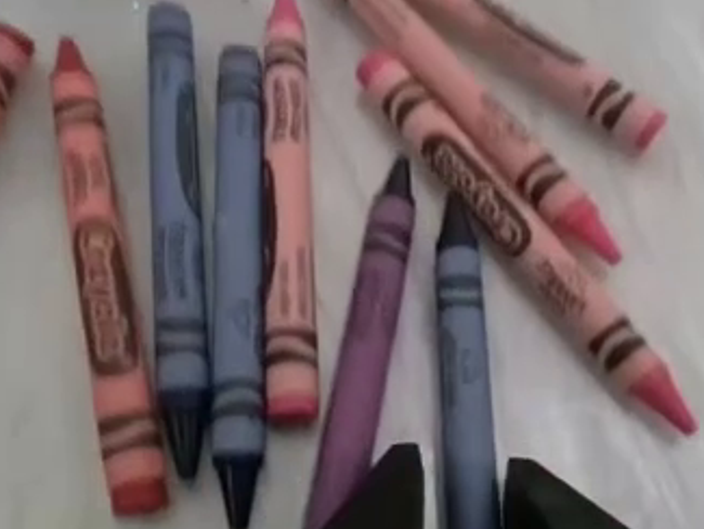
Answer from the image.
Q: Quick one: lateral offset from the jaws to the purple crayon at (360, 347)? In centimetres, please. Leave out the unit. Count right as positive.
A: -1.6
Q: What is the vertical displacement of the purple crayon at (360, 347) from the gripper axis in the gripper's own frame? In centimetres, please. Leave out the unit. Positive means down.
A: -1.9
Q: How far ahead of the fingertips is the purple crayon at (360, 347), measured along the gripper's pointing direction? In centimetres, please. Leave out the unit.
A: 1.2
